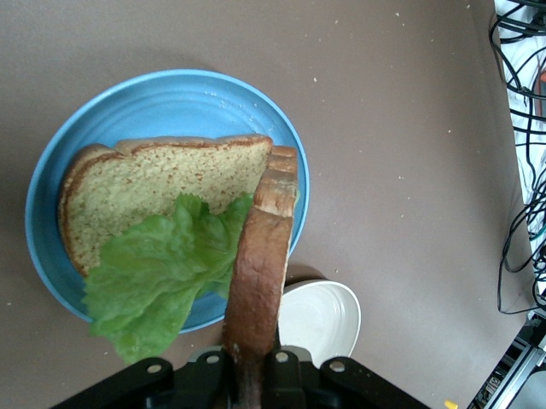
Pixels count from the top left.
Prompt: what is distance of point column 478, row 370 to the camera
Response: That's 0.922 meters.

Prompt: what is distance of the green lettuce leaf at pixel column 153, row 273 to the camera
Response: That's 0.188 meters.

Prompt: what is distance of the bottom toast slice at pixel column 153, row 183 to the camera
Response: That's 0.204 meters.

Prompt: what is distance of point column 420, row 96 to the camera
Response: That's 0.359 meters.

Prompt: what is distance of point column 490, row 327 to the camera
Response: That's 0.834 meters.

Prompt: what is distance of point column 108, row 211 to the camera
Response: That's 0.199 meters.

